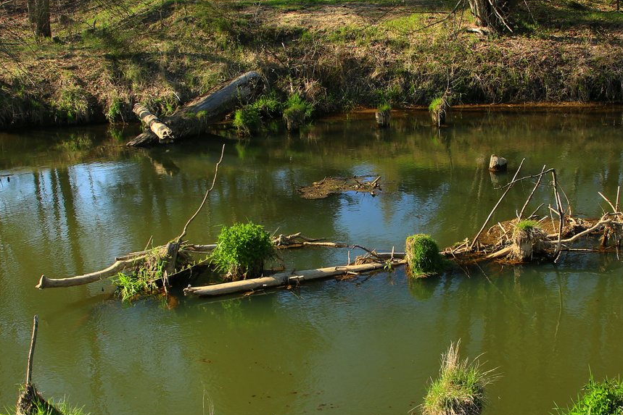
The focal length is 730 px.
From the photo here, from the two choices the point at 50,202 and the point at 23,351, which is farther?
the point at 50,202

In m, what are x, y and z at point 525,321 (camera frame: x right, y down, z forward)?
(2.08, 1.11, 7.27)

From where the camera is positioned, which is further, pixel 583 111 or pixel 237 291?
pixel 583 111

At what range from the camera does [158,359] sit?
21.9 feet

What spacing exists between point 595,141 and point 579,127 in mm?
1374

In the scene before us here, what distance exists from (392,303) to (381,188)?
4240 mm

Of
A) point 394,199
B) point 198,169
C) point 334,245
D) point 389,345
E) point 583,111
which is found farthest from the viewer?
point 583,111

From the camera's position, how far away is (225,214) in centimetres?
1067

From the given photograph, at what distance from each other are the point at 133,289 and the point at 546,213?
18.5 ft

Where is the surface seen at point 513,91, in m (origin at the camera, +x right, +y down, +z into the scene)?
(4.90, -2.82, 17.80)

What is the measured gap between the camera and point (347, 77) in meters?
18.4

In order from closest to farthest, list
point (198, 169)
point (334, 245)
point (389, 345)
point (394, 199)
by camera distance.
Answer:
point (389, 345) < point (334, 245) < point (394, 199) < point (198, 169)

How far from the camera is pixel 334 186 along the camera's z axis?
11878 millimetres

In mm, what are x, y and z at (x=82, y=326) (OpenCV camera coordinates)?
(-2332, 1206, 7395)

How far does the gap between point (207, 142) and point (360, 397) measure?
10.6 meters

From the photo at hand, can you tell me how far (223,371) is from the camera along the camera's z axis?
6.46 m

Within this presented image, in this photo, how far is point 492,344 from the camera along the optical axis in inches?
269

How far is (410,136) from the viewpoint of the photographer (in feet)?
51.2

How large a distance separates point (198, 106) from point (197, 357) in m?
10.5

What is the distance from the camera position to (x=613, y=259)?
8.60m

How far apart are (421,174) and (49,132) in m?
9.32

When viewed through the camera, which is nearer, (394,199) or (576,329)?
(576,329)

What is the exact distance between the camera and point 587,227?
8.92 meters
